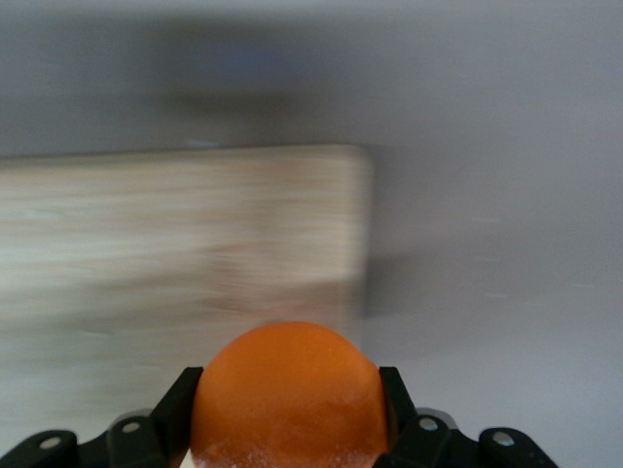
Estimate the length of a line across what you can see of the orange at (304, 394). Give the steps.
Actual size ≈ 6.4 cm
Opposite edges: (196, 394), (383, 394)
Size in the image = 383 - 196 = 187 px
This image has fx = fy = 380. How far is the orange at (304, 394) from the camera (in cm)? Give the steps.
Depth = focal length · actual size / size in the image = 380 · 6.4 / 187 = 13.0 cm
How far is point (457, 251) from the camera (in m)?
0.193
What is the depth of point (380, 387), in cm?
13.3
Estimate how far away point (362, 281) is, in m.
0.192
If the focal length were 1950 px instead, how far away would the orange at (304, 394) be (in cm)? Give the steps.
Depth = focal length · actual size / size in the image = 1950 · 6.4 / 187 = 66.7 cm
